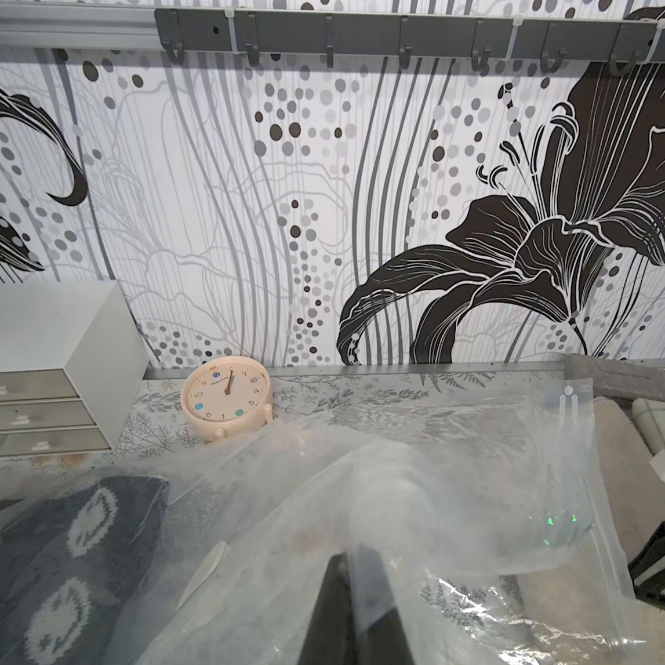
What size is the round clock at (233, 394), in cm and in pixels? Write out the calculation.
Real span: about 12.3 cm
Endpoints: (181, 408), (270, 385)
Span in pixels = sqrt((270 - 181)^2 + (408 - 385)^2) = 92 px
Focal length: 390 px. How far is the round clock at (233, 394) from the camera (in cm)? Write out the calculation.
Distance = focal length * real span / span in pixels = 390 * 12.3 / 92 = 52.1 cm
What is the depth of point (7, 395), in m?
0.443
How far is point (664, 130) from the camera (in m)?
0.468
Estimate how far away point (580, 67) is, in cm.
42.3
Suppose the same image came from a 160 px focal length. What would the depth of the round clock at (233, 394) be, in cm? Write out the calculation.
Distance = focal length * real span / span in pixels = 160 * 12.3 / 92 = 21.4 cm
